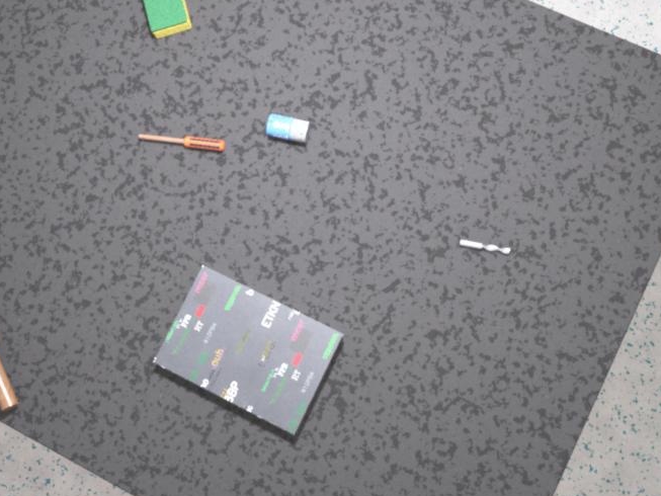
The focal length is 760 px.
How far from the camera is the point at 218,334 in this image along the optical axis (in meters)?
1.11

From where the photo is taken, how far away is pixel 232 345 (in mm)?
1110

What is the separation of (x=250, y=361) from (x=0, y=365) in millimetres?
383

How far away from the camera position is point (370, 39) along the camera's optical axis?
1.19 meters

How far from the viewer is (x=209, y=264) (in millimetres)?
1156

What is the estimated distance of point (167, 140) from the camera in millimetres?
1181

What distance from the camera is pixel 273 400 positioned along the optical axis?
1092mm

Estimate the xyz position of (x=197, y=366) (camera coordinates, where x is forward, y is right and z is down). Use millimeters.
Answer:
(1109, -194, 174)

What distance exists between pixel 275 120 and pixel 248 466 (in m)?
0.51

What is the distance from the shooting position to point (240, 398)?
109.6cm

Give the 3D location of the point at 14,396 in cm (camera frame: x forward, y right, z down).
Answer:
(113.4, -47.3, 22.2)

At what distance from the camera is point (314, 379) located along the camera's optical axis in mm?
1092

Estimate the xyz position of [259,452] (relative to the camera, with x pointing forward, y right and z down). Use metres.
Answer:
(1.104, -0.103, 0.299)

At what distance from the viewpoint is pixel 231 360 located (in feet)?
3.63

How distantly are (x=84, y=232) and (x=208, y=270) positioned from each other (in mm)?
215

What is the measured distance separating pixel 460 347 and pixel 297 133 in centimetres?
40.1
